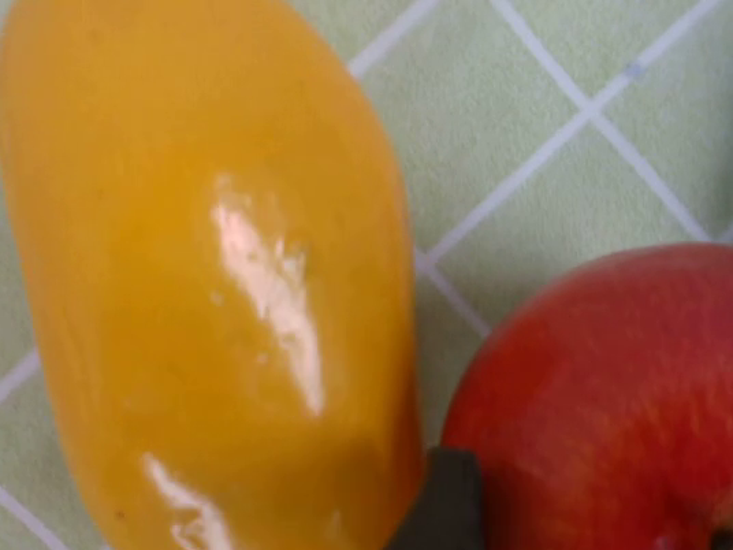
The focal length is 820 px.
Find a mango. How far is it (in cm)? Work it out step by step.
Pixel: (215, 303)
Opposite edges: (35, 332), (412, 289)
Apparent size = sqrt((412 - 35)^2 + (332 - 289)^2) = 379 px
Real size ≈ 6.2 cm
Depth = focal length * real size / apparent size = 820 * 6.2 / 379 = 13.4 cm
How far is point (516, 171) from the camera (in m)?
0.176
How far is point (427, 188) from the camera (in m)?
0.176
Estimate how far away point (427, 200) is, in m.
0.176
